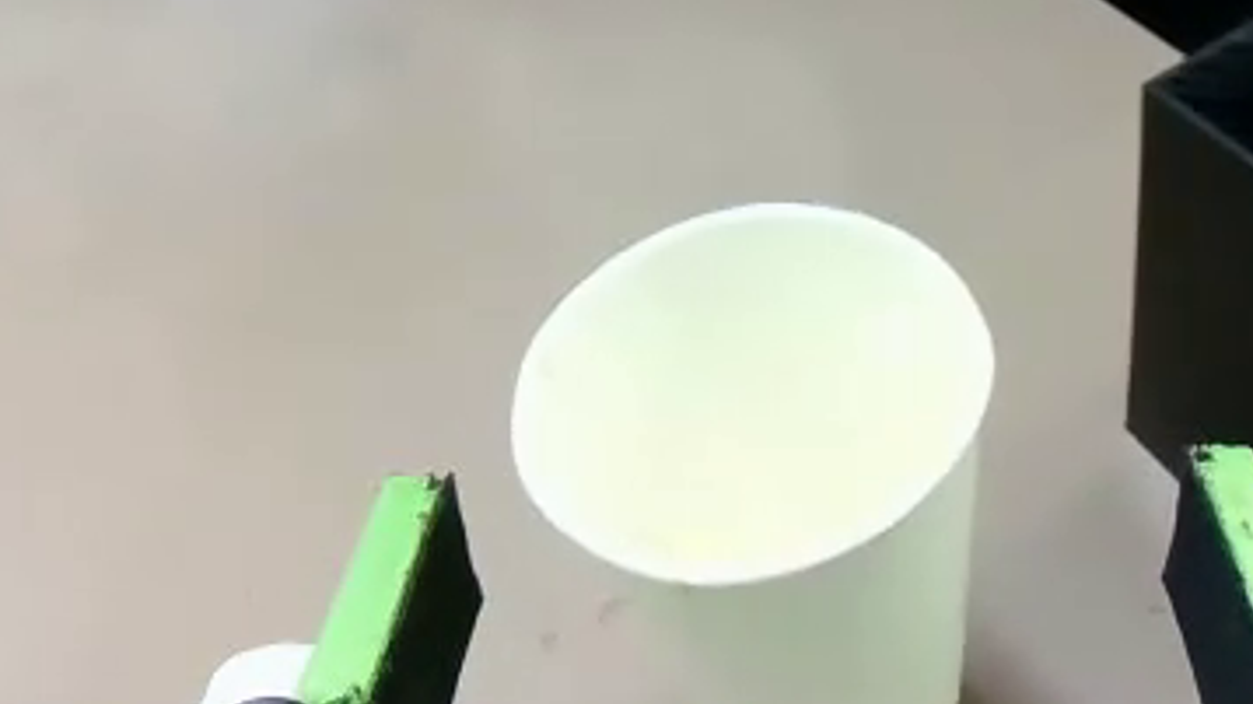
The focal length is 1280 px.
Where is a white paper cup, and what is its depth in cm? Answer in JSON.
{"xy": [750, 404], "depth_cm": 28.2}
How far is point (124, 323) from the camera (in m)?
0.522
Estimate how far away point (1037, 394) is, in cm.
41.2
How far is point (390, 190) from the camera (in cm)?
55.5
